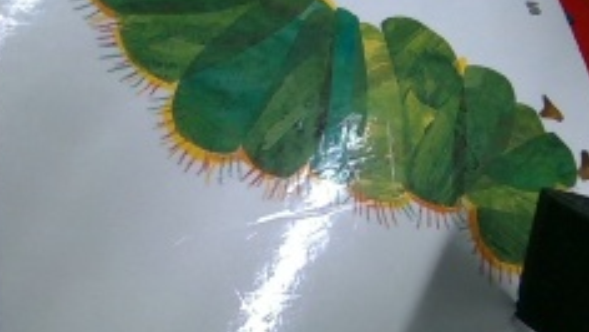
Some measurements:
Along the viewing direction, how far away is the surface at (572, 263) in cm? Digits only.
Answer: 8.3
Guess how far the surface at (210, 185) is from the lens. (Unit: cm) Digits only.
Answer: 8.1
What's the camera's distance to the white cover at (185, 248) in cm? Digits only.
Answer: 7.6
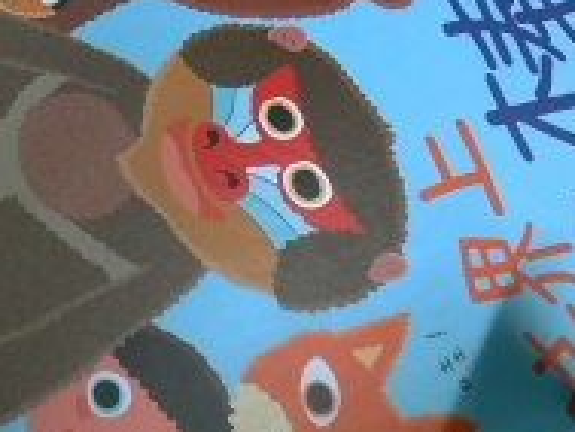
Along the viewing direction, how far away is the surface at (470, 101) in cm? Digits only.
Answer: 11.0
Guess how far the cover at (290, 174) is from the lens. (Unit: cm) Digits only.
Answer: 9.3
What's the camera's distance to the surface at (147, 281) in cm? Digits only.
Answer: 8.0
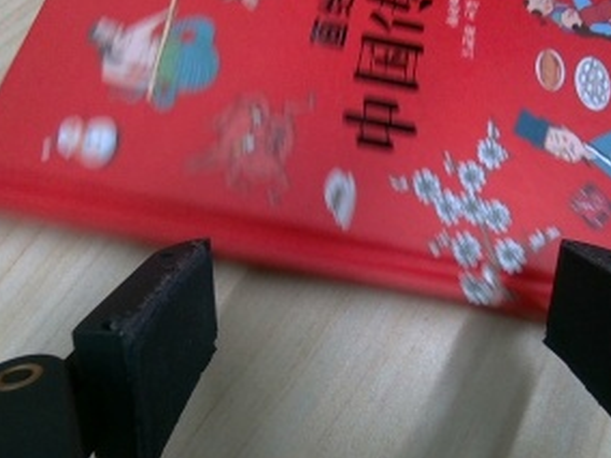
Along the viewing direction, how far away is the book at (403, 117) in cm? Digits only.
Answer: 10.3
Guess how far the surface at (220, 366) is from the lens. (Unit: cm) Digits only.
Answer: 10.5
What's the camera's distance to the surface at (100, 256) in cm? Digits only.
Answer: 11.3
